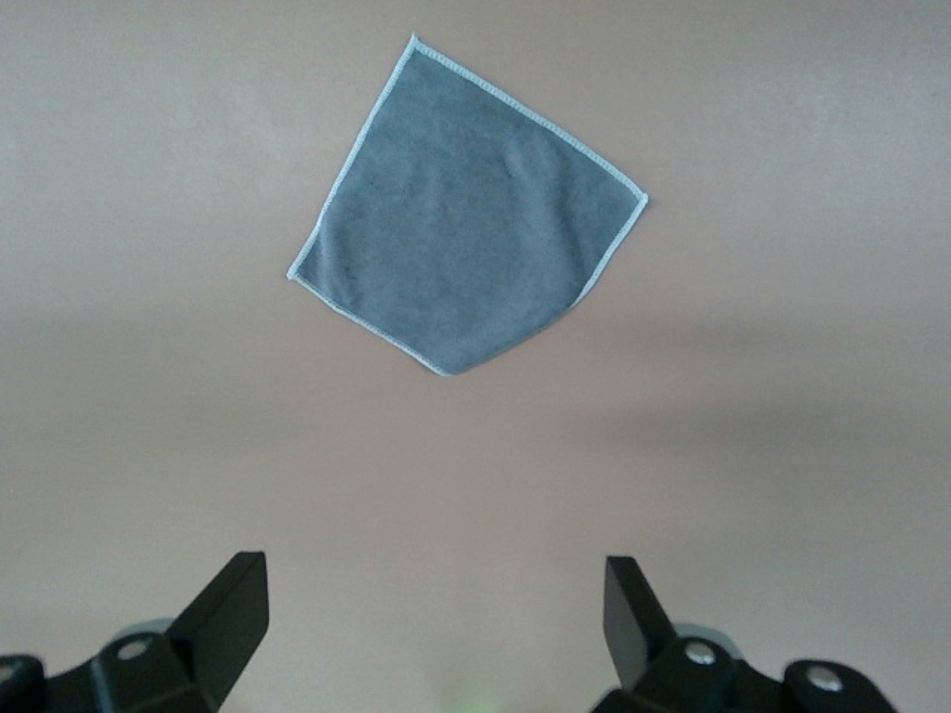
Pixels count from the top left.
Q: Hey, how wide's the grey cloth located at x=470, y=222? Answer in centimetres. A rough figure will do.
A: 24 cm.
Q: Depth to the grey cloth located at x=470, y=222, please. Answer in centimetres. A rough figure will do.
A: 51 cm.
